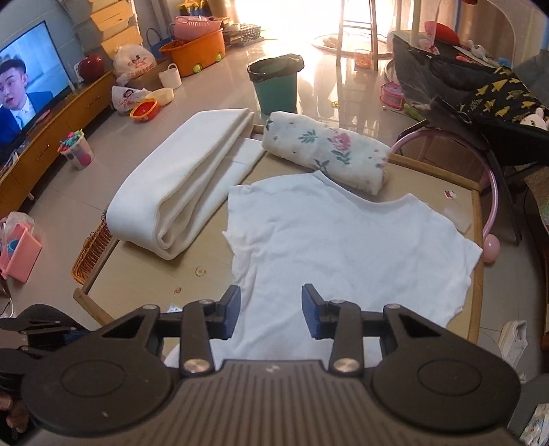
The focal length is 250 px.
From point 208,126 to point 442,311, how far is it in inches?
15.67

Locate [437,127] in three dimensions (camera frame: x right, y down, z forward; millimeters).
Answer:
(457, -283, 553)

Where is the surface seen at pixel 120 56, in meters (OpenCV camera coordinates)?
(-1.142, -1.318, 1.343)

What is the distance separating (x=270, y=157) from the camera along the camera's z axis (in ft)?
1.237

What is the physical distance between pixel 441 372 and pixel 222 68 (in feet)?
7.346

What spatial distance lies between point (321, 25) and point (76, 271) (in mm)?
2879

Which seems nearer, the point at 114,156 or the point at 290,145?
the point at 290,145

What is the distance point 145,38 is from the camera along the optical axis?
68.10 inches

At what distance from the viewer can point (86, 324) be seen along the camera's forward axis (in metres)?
0.724

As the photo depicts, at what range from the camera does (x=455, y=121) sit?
0.414m

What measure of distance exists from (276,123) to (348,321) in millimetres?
314

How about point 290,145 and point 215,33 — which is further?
point 215,33

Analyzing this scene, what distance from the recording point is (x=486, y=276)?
25.63 inches

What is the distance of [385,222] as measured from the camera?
0.288 metres

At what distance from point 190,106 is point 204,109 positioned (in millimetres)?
143

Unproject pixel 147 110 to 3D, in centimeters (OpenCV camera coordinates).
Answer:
(-82.7, -79.6, 142.0)

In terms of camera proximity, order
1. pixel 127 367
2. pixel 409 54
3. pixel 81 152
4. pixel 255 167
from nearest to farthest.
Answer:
1. pixel 127 367
2. pixel 255 167
3. pixel 409 54
4. pixel 81 152

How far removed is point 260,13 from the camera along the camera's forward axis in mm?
2076

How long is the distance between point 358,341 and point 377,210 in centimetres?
25.9

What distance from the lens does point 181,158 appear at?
31.1 cm

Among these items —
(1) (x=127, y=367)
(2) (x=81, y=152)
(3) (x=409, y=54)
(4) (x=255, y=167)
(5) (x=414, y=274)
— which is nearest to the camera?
(1) (x=127, y=367)

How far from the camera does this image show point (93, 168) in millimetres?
1246
